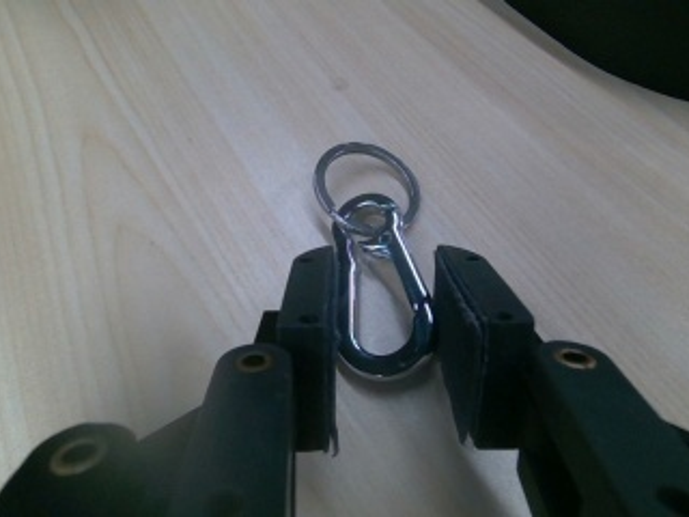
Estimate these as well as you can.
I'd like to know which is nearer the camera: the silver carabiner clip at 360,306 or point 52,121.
the silver carabiner clip at 360,306
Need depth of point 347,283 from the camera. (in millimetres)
105 mm
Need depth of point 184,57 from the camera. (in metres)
0.167 m
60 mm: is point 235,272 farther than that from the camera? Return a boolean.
true
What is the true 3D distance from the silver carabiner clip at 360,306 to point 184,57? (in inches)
4.7 in
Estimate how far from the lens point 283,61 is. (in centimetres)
16.4 cm
